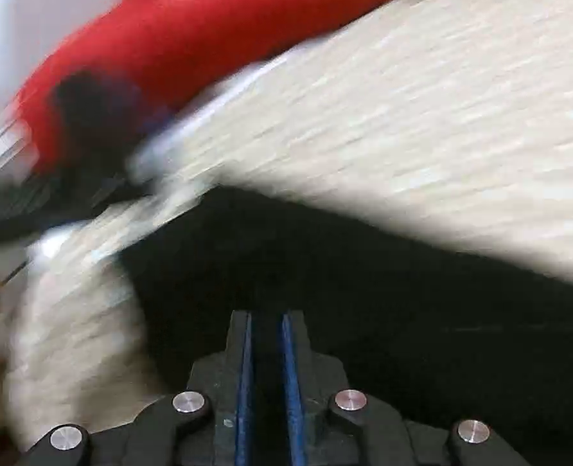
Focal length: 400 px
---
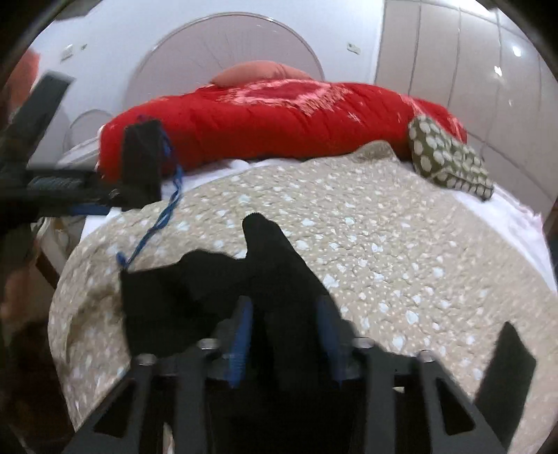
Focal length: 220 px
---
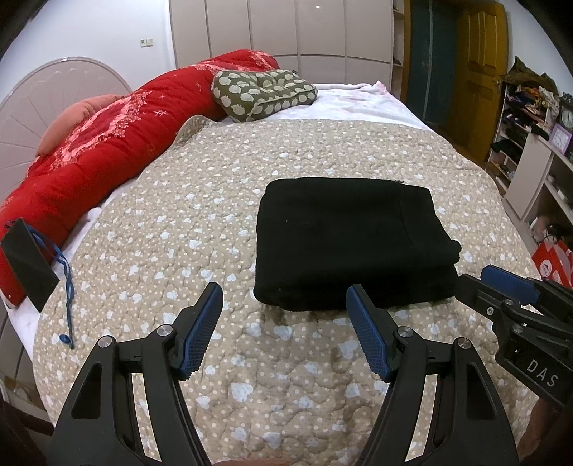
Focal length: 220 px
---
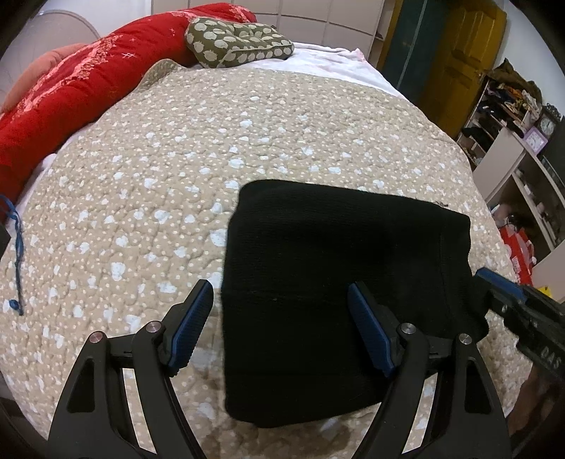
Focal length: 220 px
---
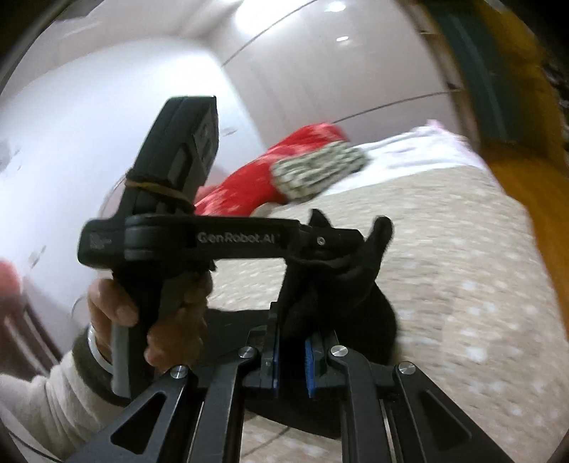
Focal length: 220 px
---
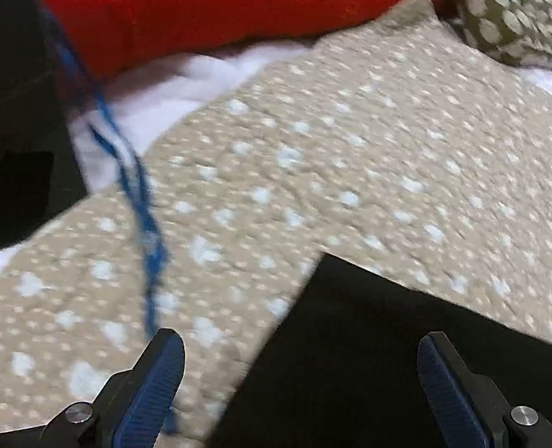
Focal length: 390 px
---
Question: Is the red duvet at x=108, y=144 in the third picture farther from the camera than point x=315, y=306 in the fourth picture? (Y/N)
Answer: Y.

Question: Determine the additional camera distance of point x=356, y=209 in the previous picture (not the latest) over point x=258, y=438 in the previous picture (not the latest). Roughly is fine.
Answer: Around 357mm.

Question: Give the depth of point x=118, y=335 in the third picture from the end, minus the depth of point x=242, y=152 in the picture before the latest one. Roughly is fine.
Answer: -2135mm.

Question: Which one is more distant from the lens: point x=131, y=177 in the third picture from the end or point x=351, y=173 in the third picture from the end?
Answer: Point x=351, y=173 in the third picture from the end.

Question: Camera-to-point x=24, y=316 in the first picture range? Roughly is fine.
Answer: Around 280mm.

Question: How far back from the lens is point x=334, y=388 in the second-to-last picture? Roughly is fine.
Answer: Around 69mm.

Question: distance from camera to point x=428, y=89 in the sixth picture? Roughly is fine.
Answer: Around 398mm.

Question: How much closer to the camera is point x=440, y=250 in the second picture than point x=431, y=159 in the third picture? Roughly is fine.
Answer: 131mm.

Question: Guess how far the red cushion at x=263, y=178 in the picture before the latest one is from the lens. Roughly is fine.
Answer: Around 872mm.

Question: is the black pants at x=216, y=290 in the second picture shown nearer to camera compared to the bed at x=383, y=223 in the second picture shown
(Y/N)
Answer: Y.

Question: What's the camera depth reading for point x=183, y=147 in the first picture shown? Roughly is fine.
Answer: Around 370mm.

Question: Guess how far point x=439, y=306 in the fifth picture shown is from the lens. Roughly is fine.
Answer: Around 208mm.

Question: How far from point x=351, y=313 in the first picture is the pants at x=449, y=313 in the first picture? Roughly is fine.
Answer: Around 41mm.

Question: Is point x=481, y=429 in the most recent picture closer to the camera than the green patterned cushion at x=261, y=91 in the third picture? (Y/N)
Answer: Y.

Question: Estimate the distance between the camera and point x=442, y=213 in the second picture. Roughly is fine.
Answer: Around 333mm.

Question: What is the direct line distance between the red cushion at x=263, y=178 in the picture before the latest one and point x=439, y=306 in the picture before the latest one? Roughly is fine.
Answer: Around 809mm.

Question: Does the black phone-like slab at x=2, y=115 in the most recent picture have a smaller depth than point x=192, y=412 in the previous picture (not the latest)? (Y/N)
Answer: N.

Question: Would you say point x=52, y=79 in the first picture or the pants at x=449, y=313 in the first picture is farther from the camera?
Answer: Point x=52, y=79 in the first picture.

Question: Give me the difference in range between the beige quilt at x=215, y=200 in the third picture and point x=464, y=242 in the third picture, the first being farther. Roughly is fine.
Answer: Around 94mm.

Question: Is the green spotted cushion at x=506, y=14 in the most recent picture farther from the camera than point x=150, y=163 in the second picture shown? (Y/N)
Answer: Y.

